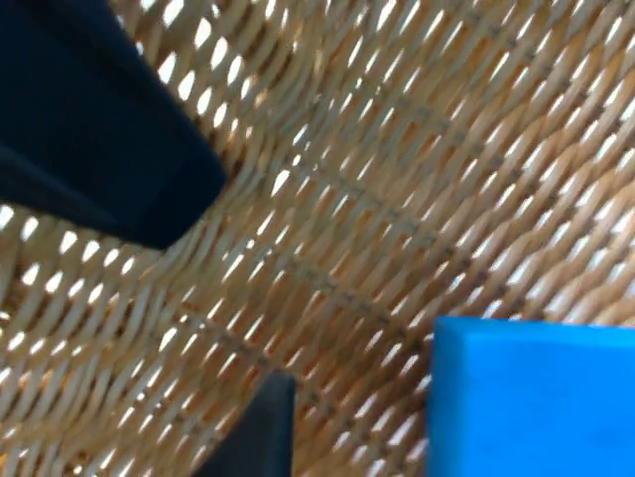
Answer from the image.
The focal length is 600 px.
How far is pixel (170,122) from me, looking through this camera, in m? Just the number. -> 0.113
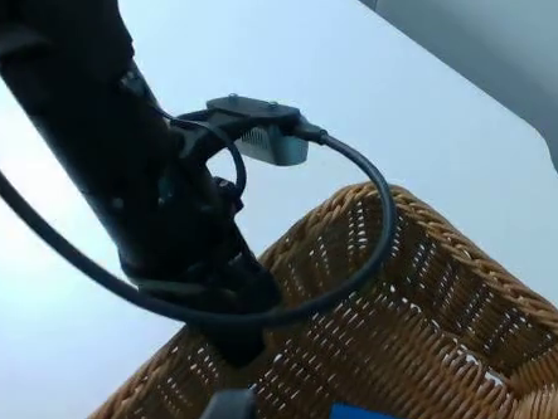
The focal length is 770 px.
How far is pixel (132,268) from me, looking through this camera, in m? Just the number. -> 0.385
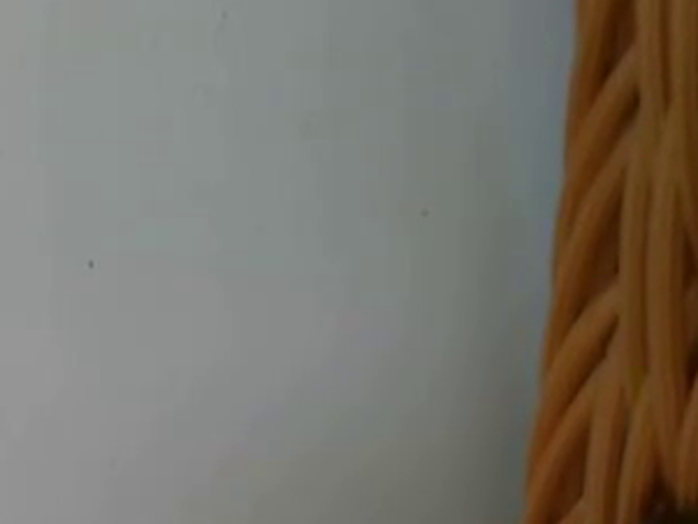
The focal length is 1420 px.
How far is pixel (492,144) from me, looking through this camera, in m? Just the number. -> 0.246
